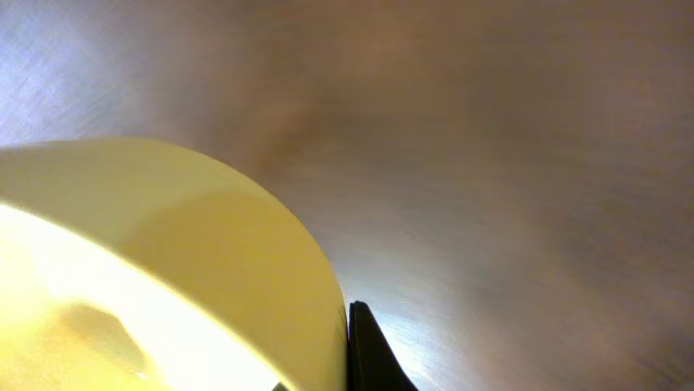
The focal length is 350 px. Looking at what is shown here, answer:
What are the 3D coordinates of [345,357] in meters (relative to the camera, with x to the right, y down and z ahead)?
(-0.001, 0.034, 0.074)

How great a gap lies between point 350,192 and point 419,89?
2.05 inches

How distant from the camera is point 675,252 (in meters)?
0.174

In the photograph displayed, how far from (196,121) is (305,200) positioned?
0.056m

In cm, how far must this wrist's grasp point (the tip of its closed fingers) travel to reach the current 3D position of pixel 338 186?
7.2

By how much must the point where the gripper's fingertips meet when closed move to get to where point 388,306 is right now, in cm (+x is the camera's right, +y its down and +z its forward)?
(2.2, 2.3, 8.6)

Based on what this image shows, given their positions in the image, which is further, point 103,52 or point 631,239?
point 631,239

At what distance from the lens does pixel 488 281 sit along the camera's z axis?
0.581 ft

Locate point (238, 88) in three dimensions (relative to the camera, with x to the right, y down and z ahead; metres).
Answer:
(-0.044, -0.043, 0.140)

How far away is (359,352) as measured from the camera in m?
0.066

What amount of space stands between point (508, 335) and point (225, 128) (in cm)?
17.8

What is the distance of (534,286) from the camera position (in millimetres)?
179

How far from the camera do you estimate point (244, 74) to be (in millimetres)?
138

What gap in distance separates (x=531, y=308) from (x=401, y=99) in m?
0.130

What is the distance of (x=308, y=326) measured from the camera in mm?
66

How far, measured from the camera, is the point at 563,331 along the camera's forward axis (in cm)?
19.1

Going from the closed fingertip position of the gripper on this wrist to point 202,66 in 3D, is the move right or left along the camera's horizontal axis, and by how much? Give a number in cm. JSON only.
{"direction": "left", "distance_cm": 5.6}

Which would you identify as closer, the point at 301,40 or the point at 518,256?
the point at 301,40

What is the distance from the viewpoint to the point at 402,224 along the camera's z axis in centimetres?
16.4

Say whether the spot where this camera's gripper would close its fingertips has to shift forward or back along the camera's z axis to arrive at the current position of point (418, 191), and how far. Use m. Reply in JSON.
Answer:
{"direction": "forward", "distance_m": 0.063}

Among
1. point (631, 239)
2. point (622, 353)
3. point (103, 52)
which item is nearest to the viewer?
point (103, 52)

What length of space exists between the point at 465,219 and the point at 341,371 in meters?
0.113

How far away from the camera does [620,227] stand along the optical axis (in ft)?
0.551

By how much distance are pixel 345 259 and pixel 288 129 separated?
0.067 meters

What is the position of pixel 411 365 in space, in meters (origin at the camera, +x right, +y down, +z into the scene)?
(0.035, 0.094, 0.196)

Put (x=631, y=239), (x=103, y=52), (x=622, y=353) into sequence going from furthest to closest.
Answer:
(x=622, y=353), (x=631, y=239), (x=103, y=52)

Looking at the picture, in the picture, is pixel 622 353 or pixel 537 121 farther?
pixel 622 353
